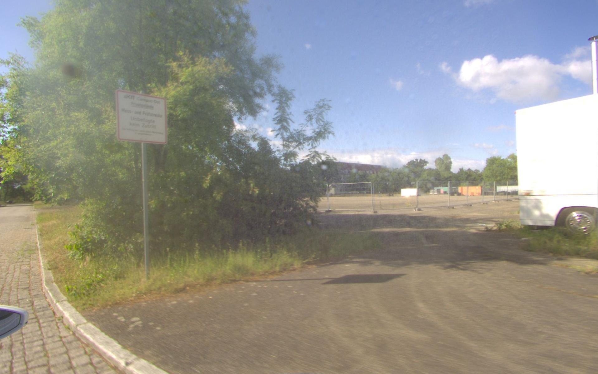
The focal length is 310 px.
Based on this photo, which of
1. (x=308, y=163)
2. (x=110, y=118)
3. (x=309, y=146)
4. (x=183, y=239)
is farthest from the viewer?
(x=309, y=146)

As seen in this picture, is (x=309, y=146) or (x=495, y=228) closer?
(x=309, y=146)

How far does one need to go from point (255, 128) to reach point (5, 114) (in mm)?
5372

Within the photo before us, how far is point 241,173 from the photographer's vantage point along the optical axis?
8.51 metres

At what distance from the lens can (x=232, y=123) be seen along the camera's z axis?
29.1 feet

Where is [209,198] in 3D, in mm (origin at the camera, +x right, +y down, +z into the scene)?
(-2240, 128, 7637)

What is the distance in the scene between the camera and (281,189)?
7.70m

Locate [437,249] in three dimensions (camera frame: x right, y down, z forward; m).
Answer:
(3.47, 1.37, 7.67)

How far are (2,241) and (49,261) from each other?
6.45 m

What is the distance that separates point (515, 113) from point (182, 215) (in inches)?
375

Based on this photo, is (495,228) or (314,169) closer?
(314,169)

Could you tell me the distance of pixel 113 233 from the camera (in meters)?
5.78

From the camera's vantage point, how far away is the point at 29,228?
15.4 metres

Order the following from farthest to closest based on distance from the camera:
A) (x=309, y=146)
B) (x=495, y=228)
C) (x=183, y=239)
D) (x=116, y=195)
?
(x=495, y=228) > (x=309, y=146) > (x=116, y=195) > (x=183, y=239)

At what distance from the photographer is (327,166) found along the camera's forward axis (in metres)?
9.26

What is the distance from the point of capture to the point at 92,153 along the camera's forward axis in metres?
6.00

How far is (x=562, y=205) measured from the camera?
27.1ft

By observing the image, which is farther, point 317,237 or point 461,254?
point 317,237

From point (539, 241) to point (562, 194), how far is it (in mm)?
1442

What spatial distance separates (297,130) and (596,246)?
7884mm

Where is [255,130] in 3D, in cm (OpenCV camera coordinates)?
(-120, -163, 835)

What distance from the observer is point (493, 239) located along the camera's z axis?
356 inches

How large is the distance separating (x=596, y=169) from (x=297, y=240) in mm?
7775
